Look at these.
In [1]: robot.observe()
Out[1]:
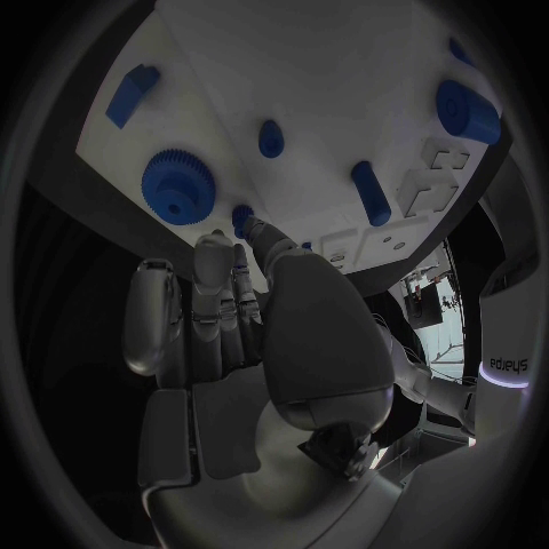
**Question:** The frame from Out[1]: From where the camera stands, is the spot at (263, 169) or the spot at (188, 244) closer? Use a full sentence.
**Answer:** Of the two, the spot at (263, 169) and the spot at (188, 244), the one nearest the camera is the spot at (263, 169).

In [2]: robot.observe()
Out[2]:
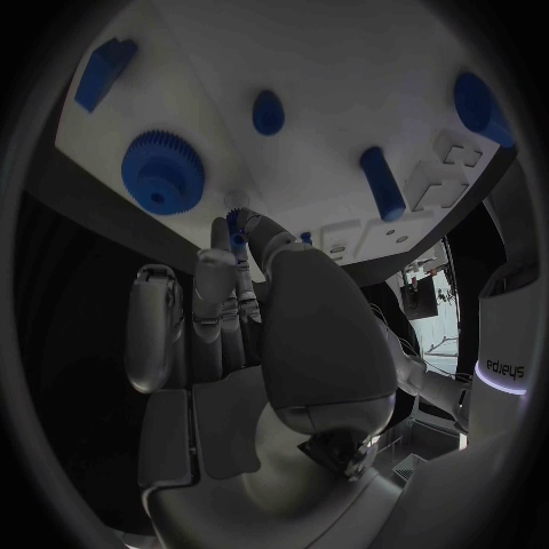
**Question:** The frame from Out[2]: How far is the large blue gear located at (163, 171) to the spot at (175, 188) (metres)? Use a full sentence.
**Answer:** The large blue gear located at (163, 171) and the spot at (175, 188) sit about 0.012 m from each other.

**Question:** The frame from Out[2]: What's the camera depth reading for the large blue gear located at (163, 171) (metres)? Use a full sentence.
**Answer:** The distance between the camera and the large blue gear located at (163, 171) comes out to 0.072 m.

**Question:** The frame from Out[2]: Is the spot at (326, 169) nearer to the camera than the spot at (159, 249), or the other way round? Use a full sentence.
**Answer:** Between the spot at (159, 249) and the spot at (326, 169), the lens is nearest to the spot at (326, 169).

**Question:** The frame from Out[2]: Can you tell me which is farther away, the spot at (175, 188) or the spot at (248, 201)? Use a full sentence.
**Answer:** For the spot at (175, 188) versus the spot at (248, 201), the deeper object is the spot at (248, 201).

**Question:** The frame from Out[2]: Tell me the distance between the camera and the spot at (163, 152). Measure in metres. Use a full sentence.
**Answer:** The photo places the spot at (163, 152) at a depth of 0.065 m.

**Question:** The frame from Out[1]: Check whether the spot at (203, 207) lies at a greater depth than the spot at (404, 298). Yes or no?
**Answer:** No

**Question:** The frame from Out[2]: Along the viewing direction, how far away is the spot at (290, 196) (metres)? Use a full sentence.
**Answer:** The scene depth at the spot at (290, 196) is 0.117 m.

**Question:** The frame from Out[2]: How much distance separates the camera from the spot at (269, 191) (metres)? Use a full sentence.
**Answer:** The depth of the spot at (269, 191) is 0.110 m.

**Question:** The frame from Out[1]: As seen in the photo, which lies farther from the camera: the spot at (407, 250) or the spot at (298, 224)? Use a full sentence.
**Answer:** Checking the spot at (407, 250) against the spot at (298, 224), the farther from the camera turns out to be the spot at (407, 250).

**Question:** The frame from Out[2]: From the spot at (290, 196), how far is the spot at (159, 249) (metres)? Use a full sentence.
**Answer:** Measured point to point, the spot at (290, 196) and the spot at (159, 249) are 0.197 m apart.

